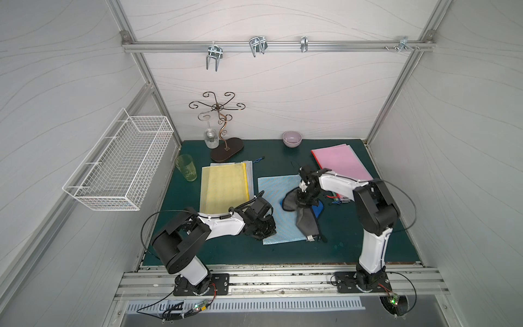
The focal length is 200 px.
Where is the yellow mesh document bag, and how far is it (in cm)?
(223, 188), 102.3 cm
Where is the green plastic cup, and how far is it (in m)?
(186, 166), 0.966 m
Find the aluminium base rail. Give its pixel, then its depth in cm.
(253, 281), 76.3 cm
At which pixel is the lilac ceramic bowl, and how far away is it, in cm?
(291, 139), 121.4 cm
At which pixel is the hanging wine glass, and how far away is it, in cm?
(212, 139), 95.3 cm
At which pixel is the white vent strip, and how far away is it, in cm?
(322, 302), 71.6 cm
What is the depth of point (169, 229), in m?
0.474
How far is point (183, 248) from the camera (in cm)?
44.7
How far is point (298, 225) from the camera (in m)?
0.889
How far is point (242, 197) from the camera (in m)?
1.000
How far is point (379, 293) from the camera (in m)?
0.733
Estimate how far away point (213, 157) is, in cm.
113.6
